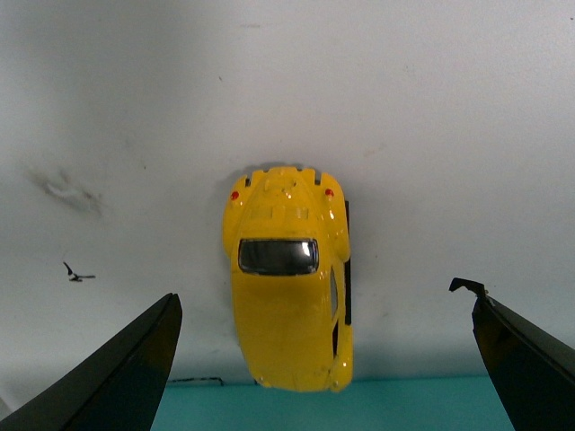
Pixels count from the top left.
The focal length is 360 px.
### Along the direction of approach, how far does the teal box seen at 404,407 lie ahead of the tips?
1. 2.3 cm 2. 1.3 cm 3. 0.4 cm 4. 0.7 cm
1.

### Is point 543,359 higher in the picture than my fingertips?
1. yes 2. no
2.

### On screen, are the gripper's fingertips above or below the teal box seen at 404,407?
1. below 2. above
2.

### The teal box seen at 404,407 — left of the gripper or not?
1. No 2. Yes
1.

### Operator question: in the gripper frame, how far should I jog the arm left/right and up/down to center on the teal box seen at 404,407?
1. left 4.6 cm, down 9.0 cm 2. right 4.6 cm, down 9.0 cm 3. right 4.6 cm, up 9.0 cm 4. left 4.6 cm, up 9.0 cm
2.

